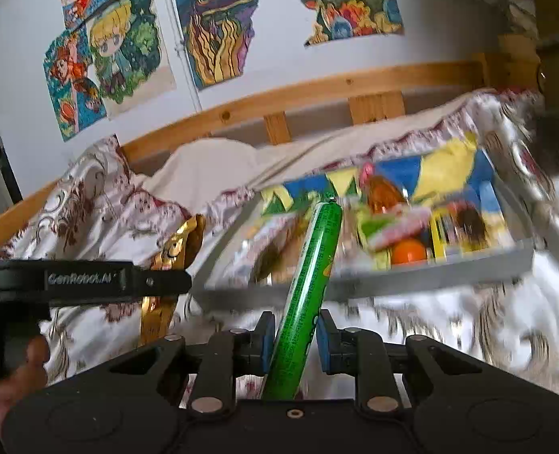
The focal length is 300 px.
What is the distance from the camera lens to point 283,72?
650 millimetres

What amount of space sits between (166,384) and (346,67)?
713 mm

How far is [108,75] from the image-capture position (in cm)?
70.3

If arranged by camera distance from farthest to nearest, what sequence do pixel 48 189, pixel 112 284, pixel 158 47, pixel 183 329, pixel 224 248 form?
pixel 158 47 > pixel 48 189 > pixel 224 248 > pixel 183 329 > pixel 112 284

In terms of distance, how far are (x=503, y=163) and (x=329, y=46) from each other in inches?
19.38

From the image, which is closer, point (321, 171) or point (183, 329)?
point (183, 329)

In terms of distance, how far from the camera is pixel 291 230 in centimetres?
35.6

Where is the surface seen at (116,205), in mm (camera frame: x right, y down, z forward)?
(-347, -49, 572)

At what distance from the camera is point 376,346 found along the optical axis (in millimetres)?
81

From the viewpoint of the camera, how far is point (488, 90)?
0.421 metres

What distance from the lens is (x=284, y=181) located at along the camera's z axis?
1.786ft

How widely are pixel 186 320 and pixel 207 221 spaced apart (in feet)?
0.697

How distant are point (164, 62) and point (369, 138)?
22.38 inches

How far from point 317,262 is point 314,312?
0.076 ft

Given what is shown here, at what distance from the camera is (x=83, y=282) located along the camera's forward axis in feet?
0.408

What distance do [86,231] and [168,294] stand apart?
1.572ft

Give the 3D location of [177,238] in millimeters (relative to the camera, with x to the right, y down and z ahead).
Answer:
(-79, 8, 223)

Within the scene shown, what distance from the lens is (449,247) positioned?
0.242 metres

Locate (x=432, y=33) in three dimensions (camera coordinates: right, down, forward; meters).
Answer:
(0.348, -0.465, 0.527)

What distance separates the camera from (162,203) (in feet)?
1.897

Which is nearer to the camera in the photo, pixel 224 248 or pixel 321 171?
pixel 224 248

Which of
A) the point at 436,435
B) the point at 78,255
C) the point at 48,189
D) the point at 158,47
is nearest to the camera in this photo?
the point at 436,435

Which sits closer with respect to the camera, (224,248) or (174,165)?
(224,248)
